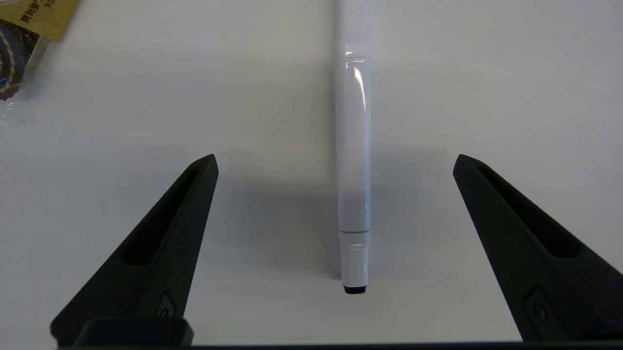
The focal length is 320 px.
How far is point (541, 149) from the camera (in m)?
0.16
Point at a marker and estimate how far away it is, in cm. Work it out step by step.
Position in the image: (353, 214)
Opposite edges: (336, 146), (369, 146)
Apparent size = 369 - 336 = 33 px
Physical size ~ 1.6 cm
Depth = focal length * physical size / apparent size = 320 * 1.6 / 33 = 15.5 cm
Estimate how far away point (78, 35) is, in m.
0.15
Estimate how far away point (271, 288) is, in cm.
18.1
